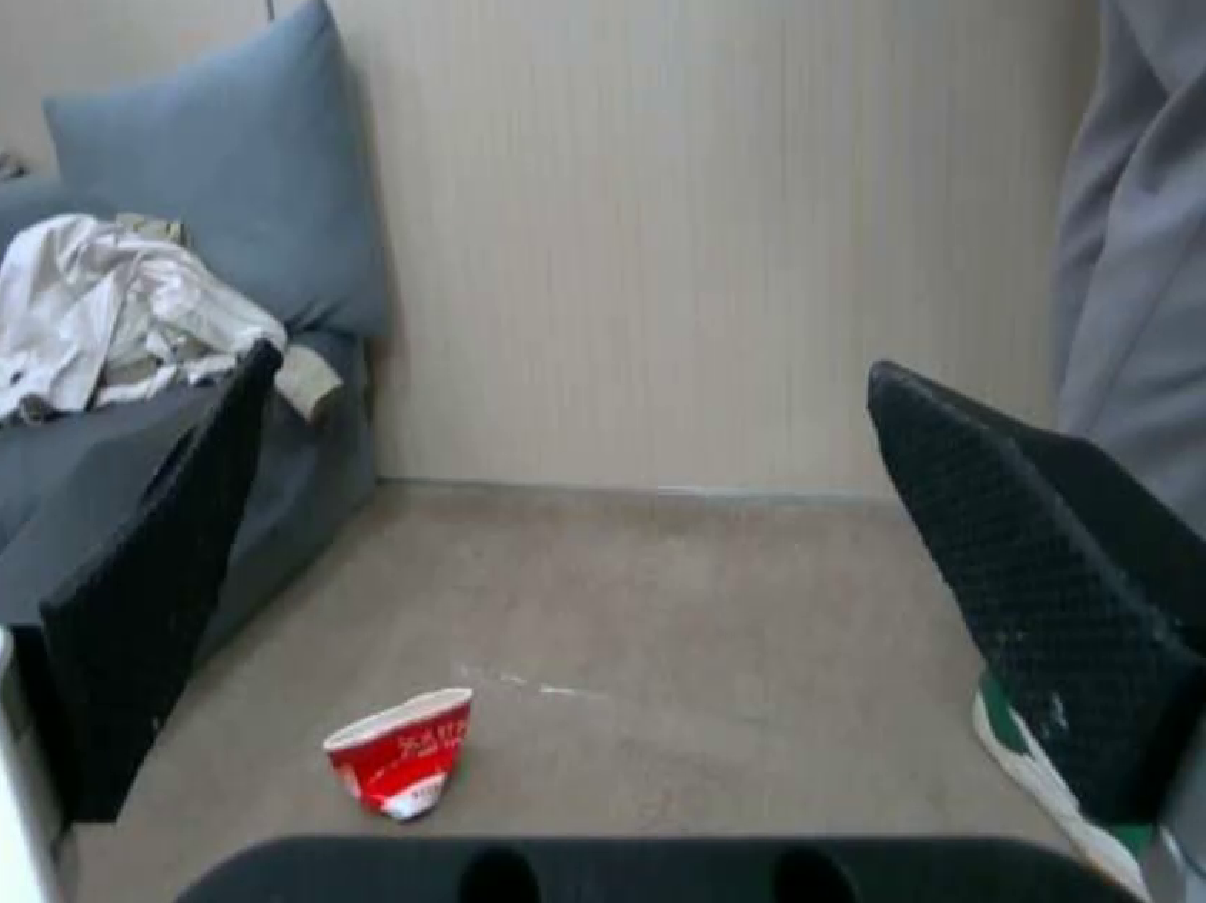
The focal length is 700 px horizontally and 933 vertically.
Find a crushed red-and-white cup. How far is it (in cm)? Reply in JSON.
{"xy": [394, 756], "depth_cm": 73.5}
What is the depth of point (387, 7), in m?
1.17
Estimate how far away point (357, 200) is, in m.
1.20
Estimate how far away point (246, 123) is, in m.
1.15
